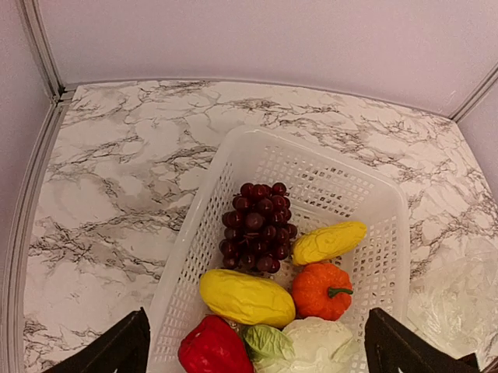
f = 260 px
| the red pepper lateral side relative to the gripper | left |
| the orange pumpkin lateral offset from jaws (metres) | right by 0.080 |
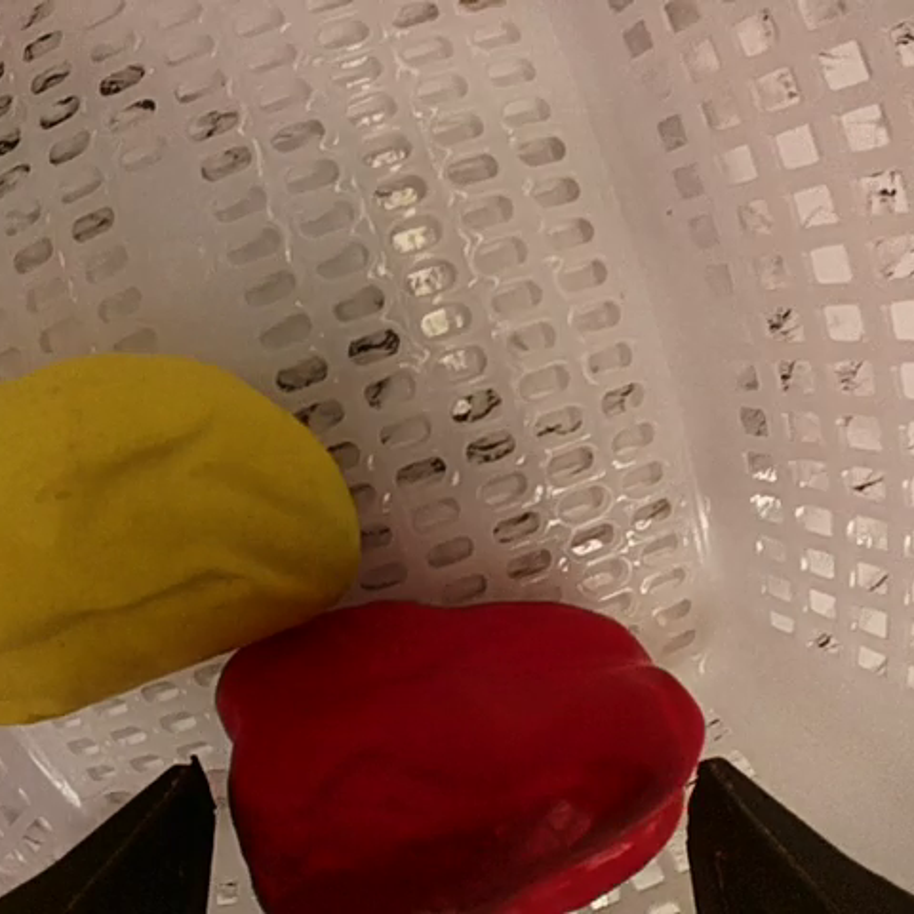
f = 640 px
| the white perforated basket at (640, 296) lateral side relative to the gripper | right |
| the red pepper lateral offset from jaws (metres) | right by 0.004 |
